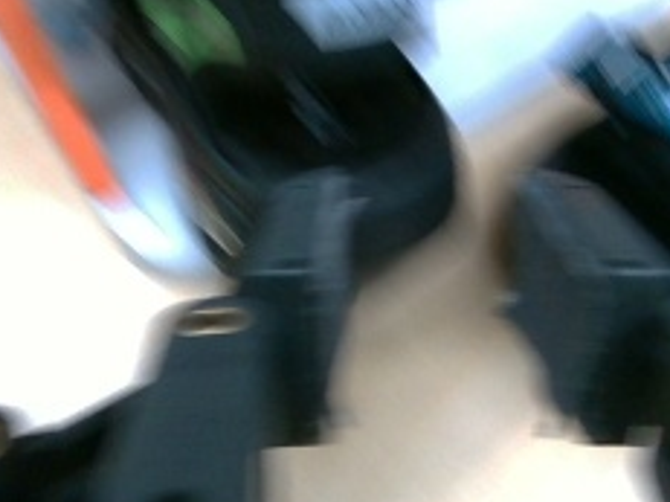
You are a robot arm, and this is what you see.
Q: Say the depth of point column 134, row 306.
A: 17.2 cm
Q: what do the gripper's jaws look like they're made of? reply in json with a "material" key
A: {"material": "plastic"}
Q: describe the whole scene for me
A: it's a very blurry close-up of a pale tan surface, with dark gripper jaws reaching in from the bottom. a rounded black object sits near the top, with a green patch at its upper left and an orange and whitish band to its left. there's a pale bluish-white area at the top right, with something dark and teal at the right edge.
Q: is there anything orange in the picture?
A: yes, a bright orange stripe
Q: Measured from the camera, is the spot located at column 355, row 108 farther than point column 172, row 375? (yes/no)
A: yes
